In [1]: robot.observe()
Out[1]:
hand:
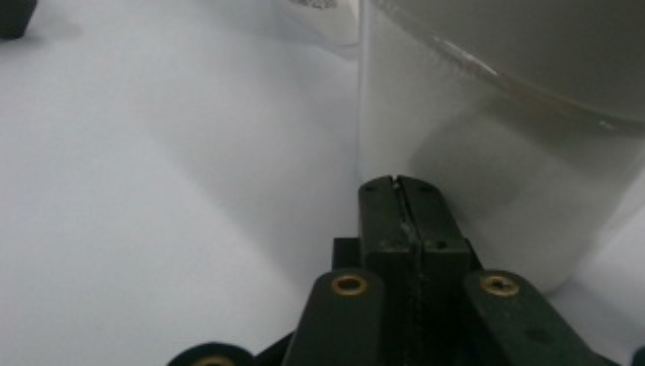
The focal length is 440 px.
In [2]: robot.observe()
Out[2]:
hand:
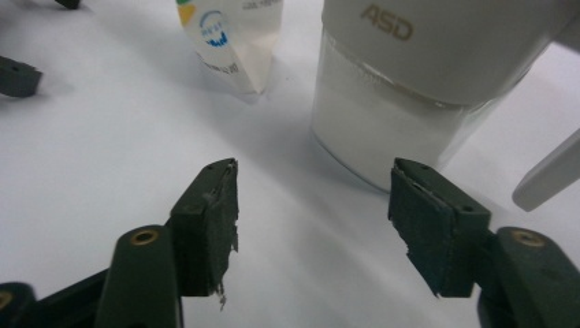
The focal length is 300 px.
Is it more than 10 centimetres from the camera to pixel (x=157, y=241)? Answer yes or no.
No.
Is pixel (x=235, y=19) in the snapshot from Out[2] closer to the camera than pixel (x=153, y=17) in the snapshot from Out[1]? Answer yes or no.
Yes.
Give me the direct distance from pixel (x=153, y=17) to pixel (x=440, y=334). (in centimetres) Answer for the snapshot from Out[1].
About 17.9 centimetres.
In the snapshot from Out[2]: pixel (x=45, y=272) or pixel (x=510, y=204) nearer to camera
Pixel (x=45, y=272).
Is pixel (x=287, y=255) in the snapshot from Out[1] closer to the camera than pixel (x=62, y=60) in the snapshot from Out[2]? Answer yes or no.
Yes.
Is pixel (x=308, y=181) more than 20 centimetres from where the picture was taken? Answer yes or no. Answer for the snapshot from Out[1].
No.
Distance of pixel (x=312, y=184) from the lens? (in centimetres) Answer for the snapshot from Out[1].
About 13.9 centimetres.
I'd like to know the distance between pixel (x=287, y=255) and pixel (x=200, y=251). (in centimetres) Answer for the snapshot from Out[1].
About 2.5 centimetres.
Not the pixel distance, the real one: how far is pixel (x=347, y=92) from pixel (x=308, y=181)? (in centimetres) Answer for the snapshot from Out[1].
About 4.3 centimetres.
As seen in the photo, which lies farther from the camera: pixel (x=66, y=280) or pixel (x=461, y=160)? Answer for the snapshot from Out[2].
Pixel (x=461, y=160).
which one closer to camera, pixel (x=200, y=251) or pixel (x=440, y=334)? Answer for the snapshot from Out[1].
Pixel (x=440, y=334).
